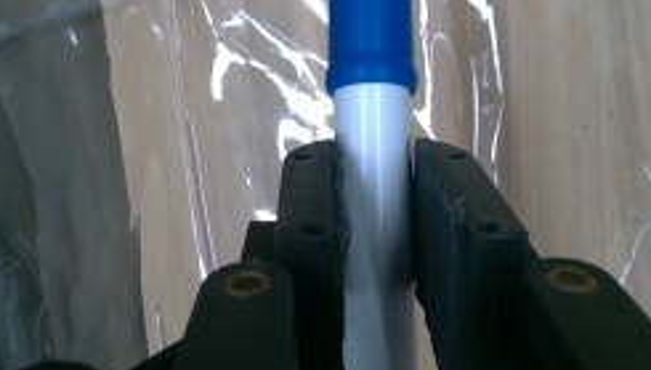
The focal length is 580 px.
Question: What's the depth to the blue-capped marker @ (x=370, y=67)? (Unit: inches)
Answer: Approximately 4.3 inches.

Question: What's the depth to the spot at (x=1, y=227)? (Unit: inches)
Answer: Approximately 9.0 inches.

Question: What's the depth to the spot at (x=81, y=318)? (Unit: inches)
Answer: Approximately 9.3 inches.

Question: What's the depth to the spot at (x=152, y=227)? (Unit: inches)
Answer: Approximately 8.5 inches.

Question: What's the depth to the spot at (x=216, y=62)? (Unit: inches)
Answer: Approximately 8.0 inches.

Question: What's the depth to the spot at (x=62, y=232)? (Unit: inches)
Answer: Approximately 9.3 inches.

